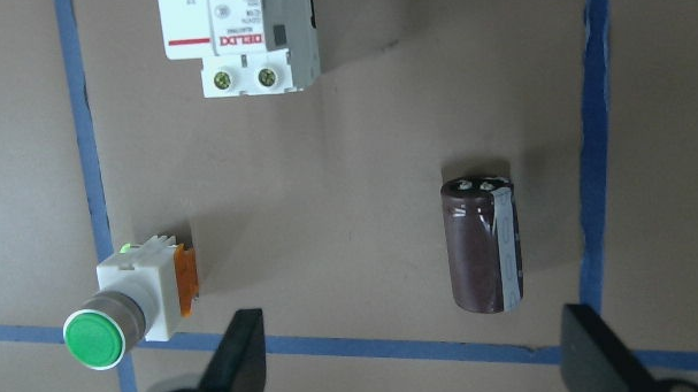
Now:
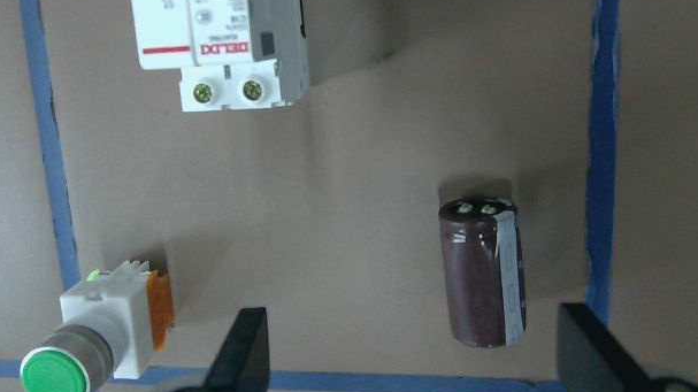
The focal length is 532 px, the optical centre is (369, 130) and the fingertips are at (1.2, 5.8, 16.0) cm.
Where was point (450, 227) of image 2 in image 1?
[451, 202]
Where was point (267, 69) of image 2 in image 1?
[280, 58]
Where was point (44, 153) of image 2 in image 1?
[78, 137]
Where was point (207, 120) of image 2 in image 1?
[226, 105]
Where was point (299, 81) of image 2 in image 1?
[310, 68]
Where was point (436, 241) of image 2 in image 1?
[439, 216]
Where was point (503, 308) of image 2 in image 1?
[500, 277]
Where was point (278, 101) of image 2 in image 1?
[291, 87]
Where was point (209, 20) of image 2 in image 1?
[227, 14]
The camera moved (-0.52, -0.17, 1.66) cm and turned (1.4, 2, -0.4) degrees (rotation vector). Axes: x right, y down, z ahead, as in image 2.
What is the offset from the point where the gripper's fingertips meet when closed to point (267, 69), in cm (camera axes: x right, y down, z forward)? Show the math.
Match in image 1: (280, 58)
Lens distortion: small
With the camera's turn undone = (280, 58) rotated by (-1.4, -2, 0.4) degrees = (262, 70)
Parallax in x = 262 − 267 = -5 px, too small to triangulate
Estimated depth ≈ 17.5 cm
Right of the camera = (x − centre x) × depth ÷ focal length = (267 − 369) × 17.5 ÷ 532 = -3.4 cm
Down from the camera = (y − centre y) × depth ÷ focal length = (69 − 130) × 17.5 ÷ 532 = -2.0 cm
Offset = (right, down, depth) − fingertips = (-3.4, -2.0, 17.5) − (1.2, 5.8, 16.0) = (-4.6, -7.8, 1.5) cm
Between the fingers? no
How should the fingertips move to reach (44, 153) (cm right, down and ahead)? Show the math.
Match in image 1: (78, 137)
Lens distortion: small
With the camera's turn undone = (78, 137) rotated by (-1.4, -2, 0.4) degrees = (53, 148)
Parallax in x = 53 − 44 = 9 px, too small to triangulate
Estimated depth ≈ 23.7 cm
Right of the camera = (x − centre x) × depth ÷ focal length = (44 − 369) × 23.7 ÷ 532 = -14.5 cm
Down from the camera = (y − centre y) × depth ÷ focal length = (153 − 130) × 23.7 ÷ 532 = 1.0 cm
Offset = (right, down, depth) − fingertips = (-14.5, 1.0, 23.7) − (1.2, 5.8, 16.0) = (-15.7, -4.8, 7.7) cm
Between the fingers? no
